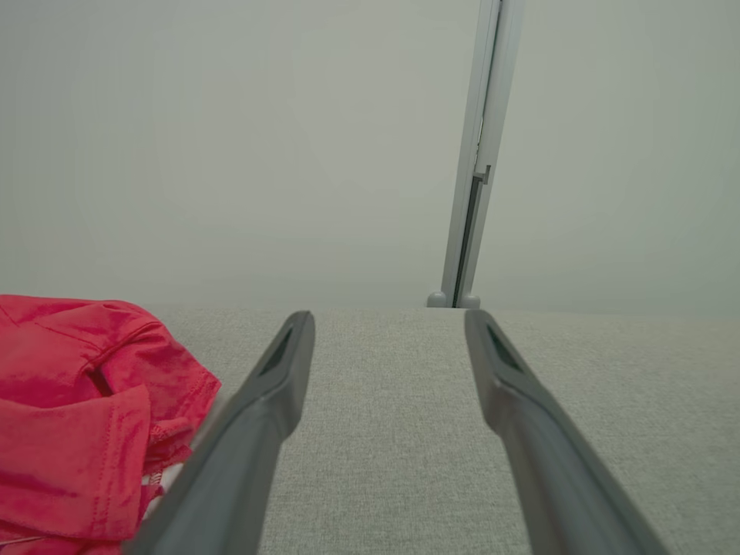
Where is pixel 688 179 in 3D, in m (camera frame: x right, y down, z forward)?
(0.612, -0.191, 0.677)

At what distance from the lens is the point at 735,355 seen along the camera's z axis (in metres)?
0.370

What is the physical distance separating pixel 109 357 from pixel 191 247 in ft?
1.779

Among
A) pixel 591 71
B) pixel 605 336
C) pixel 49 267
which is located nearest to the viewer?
pixel 605 336

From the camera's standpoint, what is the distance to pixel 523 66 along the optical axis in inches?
24.31

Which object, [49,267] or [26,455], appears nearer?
[26,455]

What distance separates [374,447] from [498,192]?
58.0cm

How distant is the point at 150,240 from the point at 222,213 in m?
0.148

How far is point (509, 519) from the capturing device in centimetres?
20.0

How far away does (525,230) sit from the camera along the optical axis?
727mm

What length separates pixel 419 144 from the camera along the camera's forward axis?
0.667 meters

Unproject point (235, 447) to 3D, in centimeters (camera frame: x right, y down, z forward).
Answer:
(-2.4, 3.0, 6.8)

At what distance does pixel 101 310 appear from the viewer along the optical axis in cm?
24.1

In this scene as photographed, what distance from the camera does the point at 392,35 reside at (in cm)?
60.2

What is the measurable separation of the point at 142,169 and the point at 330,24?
395 mm

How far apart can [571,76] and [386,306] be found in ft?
1.739

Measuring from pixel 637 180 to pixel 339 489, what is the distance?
2.508 feet

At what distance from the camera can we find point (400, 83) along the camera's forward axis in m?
0.629

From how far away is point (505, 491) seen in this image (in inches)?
8.50

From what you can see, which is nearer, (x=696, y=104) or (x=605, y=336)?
(x=605, y=336)

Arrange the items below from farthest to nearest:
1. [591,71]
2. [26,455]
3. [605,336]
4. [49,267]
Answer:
[49,267], [591,71], [605,336], [26,455]

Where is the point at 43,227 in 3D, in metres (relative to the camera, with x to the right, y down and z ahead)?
(-0.589, -0.091, 0.714)

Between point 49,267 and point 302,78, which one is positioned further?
point 49,267
